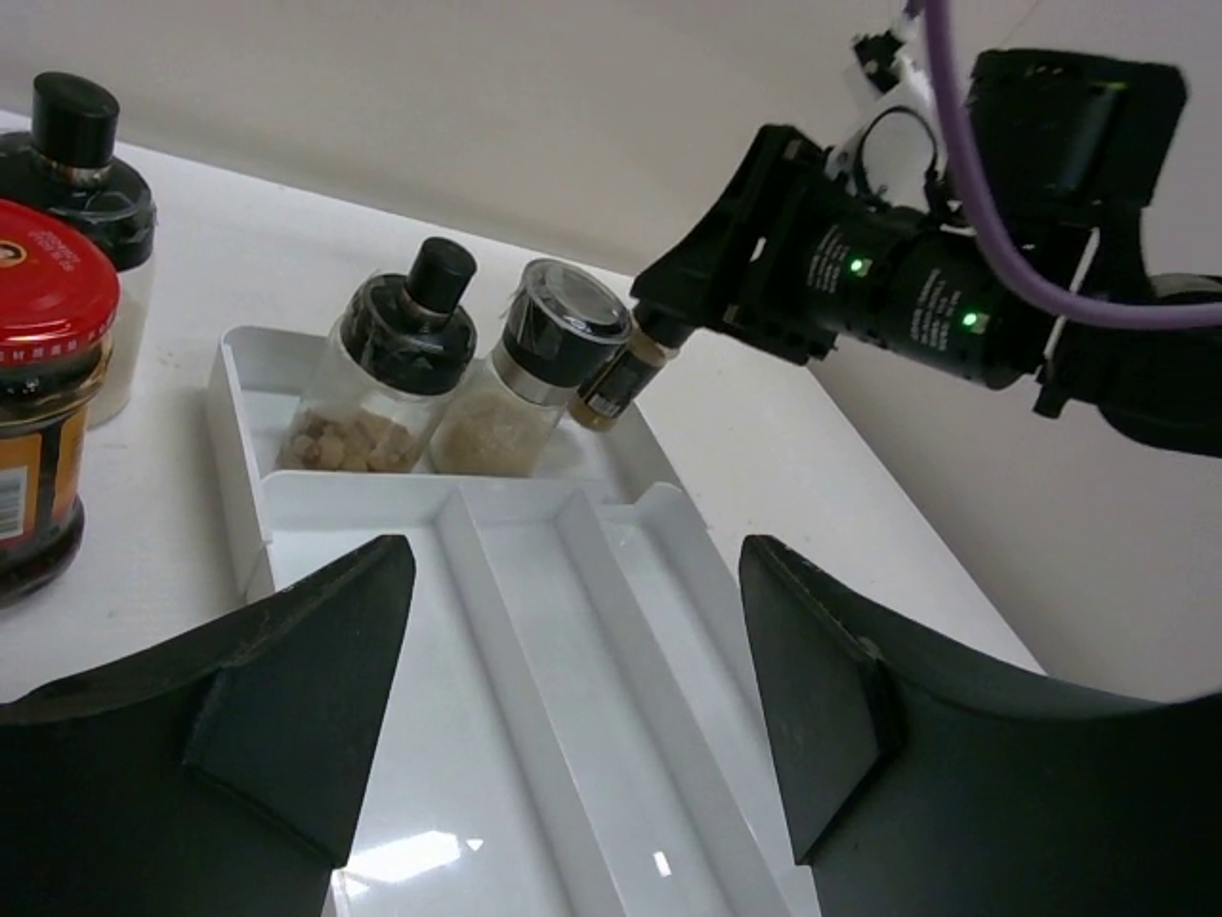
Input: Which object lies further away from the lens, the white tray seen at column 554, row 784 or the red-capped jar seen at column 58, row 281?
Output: the white tray
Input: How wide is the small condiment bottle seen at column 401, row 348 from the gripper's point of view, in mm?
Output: 59 mm
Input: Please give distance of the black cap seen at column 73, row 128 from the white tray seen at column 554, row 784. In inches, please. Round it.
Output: 12 in
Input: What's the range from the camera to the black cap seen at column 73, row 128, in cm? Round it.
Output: 26 cm
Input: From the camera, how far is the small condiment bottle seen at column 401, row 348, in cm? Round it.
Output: 32 cm
